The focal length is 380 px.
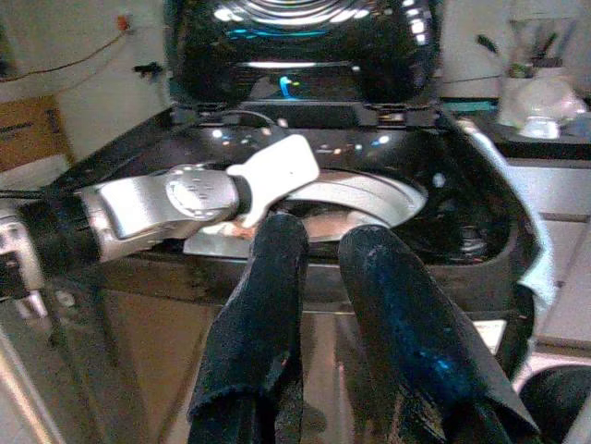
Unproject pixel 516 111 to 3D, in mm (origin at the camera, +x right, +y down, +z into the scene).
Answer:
(548, -261, 907)

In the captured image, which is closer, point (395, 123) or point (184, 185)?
point (184, 185)

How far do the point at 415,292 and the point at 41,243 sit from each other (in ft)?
0.849

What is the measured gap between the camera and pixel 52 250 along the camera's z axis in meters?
0.249

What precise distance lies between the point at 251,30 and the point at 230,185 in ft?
1.339

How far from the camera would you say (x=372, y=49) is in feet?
2.032

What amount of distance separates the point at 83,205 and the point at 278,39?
19.38 inches

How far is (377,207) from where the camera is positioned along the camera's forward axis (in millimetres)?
746

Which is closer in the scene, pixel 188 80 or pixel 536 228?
pixel 536 228

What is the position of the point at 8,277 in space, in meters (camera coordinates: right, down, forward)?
(-0.182, 0.039, 0.236)

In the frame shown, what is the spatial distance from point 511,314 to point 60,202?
0.398 metres

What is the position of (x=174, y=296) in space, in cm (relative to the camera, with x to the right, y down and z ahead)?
(-12.7, 8.4, 39.5)

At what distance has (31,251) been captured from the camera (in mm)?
241

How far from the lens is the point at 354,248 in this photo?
0.094 metres

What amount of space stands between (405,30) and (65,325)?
648 mm

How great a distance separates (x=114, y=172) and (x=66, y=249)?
12.85 inches

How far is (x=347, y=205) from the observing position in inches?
31.00

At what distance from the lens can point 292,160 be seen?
0.352 metres

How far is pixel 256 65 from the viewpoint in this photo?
2.181 ft

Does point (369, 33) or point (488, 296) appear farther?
point (369, 33)

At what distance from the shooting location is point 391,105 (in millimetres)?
658
